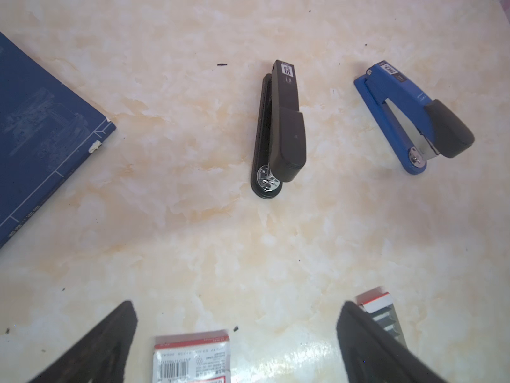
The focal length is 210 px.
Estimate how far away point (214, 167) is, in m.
0.244
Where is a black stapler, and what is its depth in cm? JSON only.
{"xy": [282, 132], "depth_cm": 19.6}
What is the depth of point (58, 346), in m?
0.182
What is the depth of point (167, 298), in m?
0.207
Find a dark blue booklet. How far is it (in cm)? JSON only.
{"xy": [4, 149], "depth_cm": 19.5}
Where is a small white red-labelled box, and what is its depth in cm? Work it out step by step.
Pixel: (191, 360)
Endpoints: (153, 356), (230, 356)
Size in the image = 230 − 153 = 77 px
True size ≈ 6.8 cm
Depth = focal length × true size ÷ size in the image = 210 × 6.8 ÷ 77 = 18.5 cm
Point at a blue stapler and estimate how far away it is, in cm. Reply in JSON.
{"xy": [414, 116], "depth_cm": 27.0}
